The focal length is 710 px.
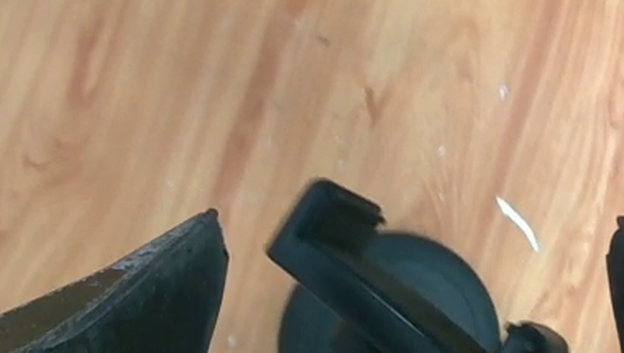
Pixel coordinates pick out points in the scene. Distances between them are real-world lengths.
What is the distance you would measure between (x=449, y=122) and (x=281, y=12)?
11.3 cm

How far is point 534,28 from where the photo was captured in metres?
0.379

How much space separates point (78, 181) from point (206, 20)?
11.1cm

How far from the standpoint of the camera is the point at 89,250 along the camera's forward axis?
0.400 m

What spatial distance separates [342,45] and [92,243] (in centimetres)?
17.1

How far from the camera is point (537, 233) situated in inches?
14.36

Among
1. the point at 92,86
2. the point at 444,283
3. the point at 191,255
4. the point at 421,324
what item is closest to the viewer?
the point at 191,255

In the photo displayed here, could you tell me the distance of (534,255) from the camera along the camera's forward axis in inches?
14.31

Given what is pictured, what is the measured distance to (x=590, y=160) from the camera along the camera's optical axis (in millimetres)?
365

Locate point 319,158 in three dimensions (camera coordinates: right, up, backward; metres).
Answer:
(0.005, 0.010, -0.388)

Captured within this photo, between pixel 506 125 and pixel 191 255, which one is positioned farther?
pixel 506 125

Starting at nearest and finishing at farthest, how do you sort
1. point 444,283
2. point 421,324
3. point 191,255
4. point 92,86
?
point 191,255
point 421,324
point 444,283
point 92,86

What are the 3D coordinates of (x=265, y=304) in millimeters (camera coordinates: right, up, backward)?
(-23, -66, -382)

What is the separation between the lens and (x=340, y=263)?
0.167 meters

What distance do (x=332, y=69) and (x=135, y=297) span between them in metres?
0.299

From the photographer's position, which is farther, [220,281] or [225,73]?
[225,73]

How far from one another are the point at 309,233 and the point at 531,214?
0.225 meters

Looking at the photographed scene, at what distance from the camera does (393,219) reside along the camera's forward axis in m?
0.378

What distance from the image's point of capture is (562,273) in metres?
0.360

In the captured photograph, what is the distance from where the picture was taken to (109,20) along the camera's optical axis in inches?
16.39

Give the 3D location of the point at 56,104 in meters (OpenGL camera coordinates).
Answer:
(-0.138, 0.040, -0.414)

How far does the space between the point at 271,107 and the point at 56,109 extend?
119 millimetres

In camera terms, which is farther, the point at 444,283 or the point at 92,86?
the point at 92,86
